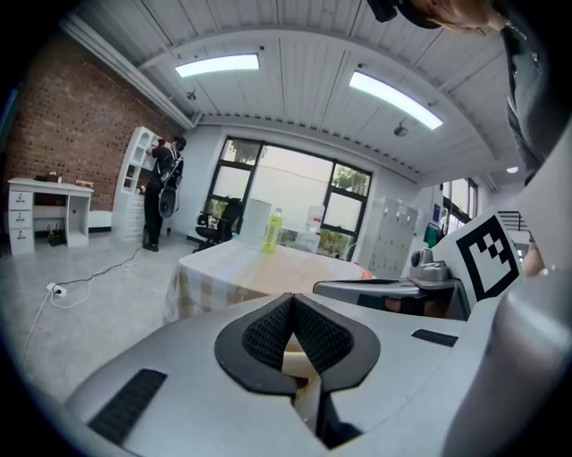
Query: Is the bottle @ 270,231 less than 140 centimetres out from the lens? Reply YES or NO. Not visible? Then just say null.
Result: YES
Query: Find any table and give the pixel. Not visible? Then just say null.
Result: 251,267
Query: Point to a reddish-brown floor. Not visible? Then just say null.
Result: null
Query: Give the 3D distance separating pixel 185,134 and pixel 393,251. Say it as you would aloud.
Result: five hundred thirty centimetres
